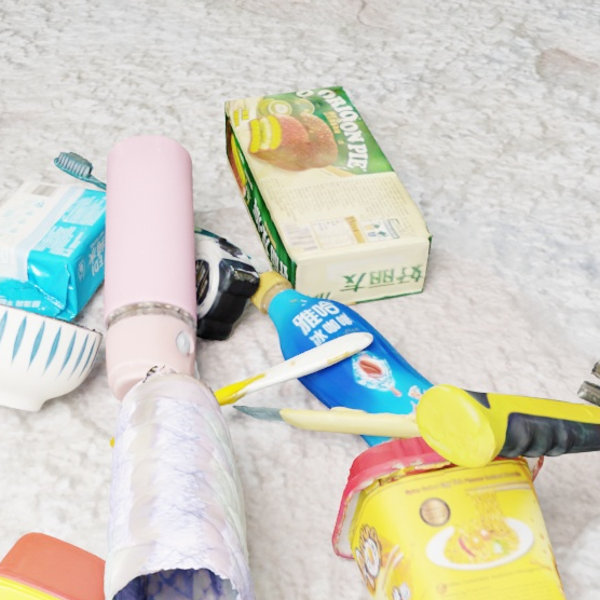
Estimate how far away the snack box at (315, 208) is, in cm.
83.9
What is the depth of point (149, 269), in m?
0.681
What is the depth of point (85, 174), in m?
0.783
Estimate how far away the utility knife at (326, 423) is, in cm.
62.8
